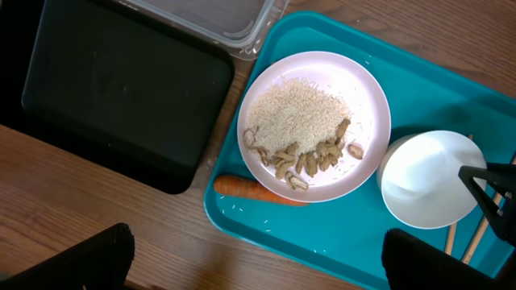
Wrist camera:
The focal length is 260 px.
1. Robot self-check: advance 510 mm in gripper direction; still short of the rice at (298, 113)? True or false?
false
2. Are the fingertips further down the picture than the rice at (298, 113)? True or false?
true
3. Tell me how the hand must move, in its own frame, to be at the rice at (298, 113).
right by 49 mm, then down by 36 mm, then forward by 241 mm
